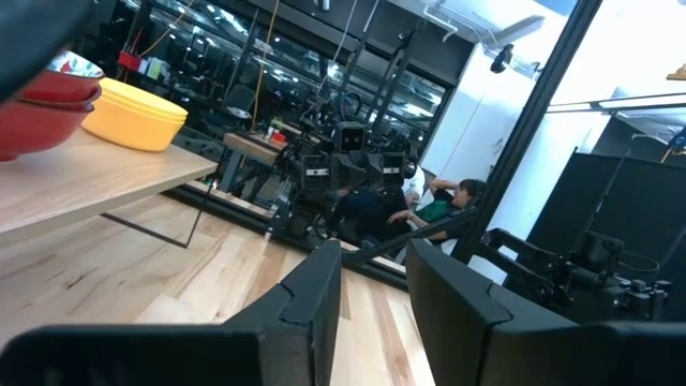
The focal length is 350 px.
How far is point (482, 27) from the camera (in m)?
4.10
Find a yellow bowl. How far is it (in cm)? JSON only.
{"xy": [127, 128], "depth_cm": 39.6}
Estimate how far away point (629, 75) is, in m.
3.34
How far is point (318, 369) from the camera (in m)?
0.07
